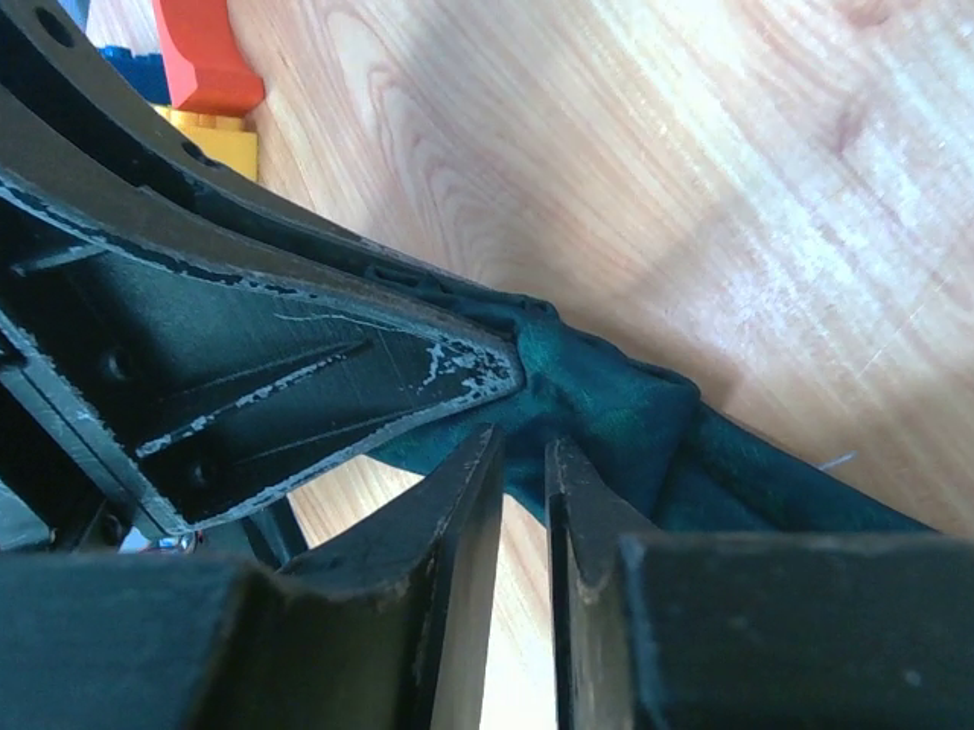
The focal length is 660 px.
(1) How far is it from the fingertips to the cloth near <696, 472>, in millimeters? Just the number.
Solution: 39
